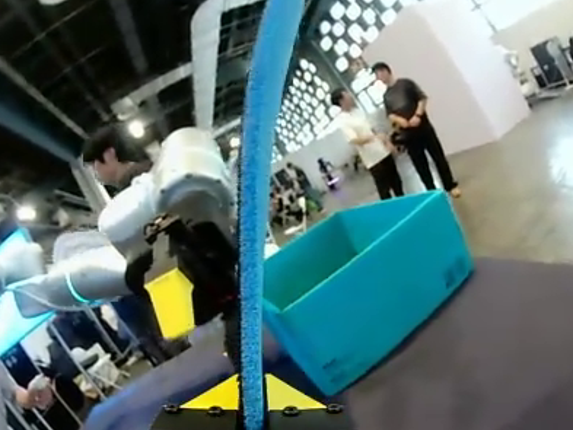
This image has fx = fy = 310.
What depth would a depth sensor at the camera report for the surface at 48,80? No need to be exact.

3.9 m

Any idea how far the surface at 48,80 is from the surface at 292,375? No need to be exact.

6.1 m

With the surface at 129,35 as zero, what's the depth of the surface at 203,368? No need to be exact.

-3.6 m

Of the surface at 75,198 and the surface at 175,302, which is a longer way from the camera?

the surface at 75,198

